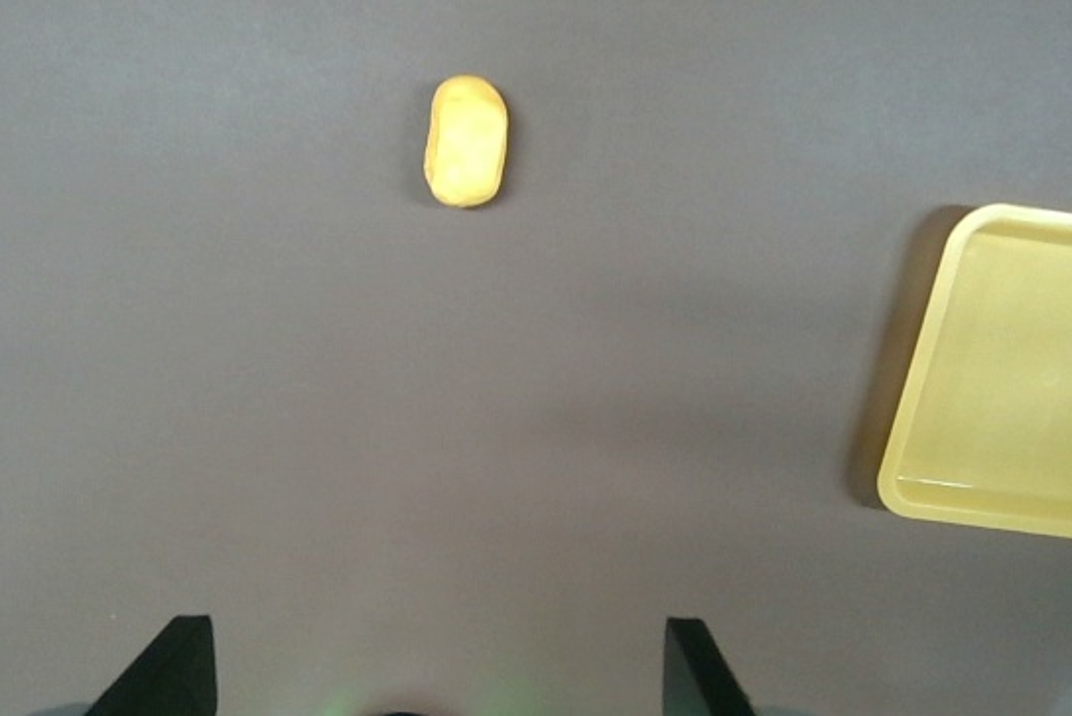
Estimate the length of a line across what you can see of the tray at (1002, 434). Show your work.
Real span: about 26.6 cm
Edges: (993, 528), (1031, 208)
Span in pixels = sqrt((1031 - 993)^2 + (528 - 208)^2) = 322 px
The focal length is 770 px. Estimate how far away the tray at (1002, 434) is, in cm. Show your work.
Distance from the camera = focal length * real span / span in pixels = 770 * 26.6 / 322 = 63.6 cm
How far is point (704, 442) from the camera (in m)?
0.650
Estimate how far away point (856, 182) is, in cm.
59.2
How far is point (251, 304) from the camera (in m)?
0.627
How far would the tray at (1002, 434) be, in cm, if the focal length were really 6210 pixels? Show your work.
Distance from the camera = focal length * real span / span in pixels = 6210 * 26.6 / 322 = 513.0 cm
